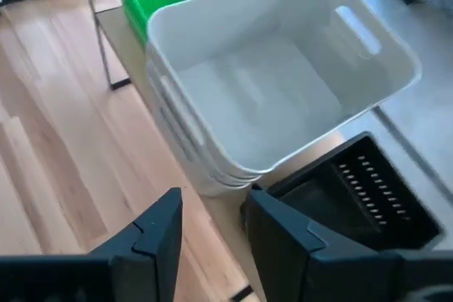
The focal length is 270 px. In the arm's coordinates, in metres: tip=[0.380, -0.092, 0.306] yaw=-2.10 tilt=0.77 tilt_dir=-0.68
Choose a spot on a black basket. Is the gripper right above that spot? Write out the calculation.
Black basket: pixel (347, 190)
Going straight down, the gripper lands at: (163, 247)
Offset right in the picture ≈ 0.191 m
Offset up in the picture ≈ 0.052 m
Picture right, in the arm's axes = (cos(yaw), sin(yaw)) = (cos(-2.10), sin(-2.10)) = (-0.505, -0.863)
Picture up, in the arm's axes = (-sin(yaw), cos(yaw)) = (0.863, -0.505)
Move = offset right * picture right + offset up * picture up = 0.191 * (-0.505, -0.863) + 0.052 * (0.863, -0.505) = (-0.052, -0.191) m
Target = tip + move = (0.380, -0.092) + (-0.052, -0.191) = (0.328, -0.283) m
Length of the move = sqrt((-0.052)^2 + (-0.191)^2) = 0.198 m
Lined up (within 0.02 m)? 0.198 >= 0.02, so no
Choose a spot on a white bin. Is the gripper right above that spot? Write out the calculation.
White bin: pixel (273, 68)
Going straight down, the gripper lands at: (163, 247)
Offset right in the picture ≈ 0.101 m
Offset up in the picture ≈ 0.177 m
Picture right, in the arm's axes = (cos(yaw), sin(yaw)) = (cos(-2.10), sin(-2.10)) = (-0.505, -0.863)
Picture up, in the arm's axes = (-sin(yaw), cos(yaw)) = (0.863, -0.505)
Move = offset right * picture right + offset up * picture up = 0.101 * (-0.505, -0.863) + 0.177 * (0.863, -0.505) = (0.102, -0.177) m
Target = tip + move = (0.380, -0.092) + (0.102, -0.177) = (0.482, -0.269) m
Length of the move = sqrt(0.102^2 + (-0.177)^2) = 0.204 m
Lined up (within 0.02 m)? 0.204 >= 0.02, so no
